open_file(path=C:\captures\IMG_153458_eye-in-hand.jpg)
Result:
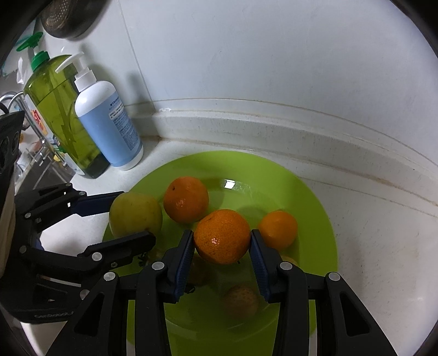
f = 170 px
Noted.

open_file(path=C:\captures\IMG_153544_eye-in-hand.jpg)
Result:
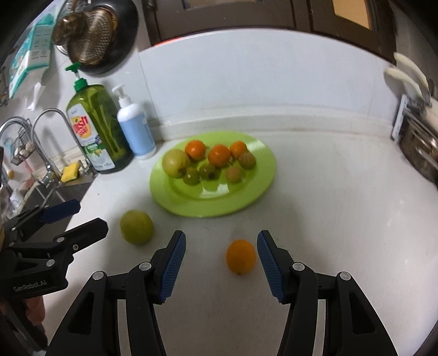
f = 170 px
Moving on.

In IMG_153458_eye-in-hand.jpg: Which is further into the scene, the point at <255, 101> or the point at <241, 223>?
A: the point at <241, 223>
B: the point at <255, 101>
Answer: B
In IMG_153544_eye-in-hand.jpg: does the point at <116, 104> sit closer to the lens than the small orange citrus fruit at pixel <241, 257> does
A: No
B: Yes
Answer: A
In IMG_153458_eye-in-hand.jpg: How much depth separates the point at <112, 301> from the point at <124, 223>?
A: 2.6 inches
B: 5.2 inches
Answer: A
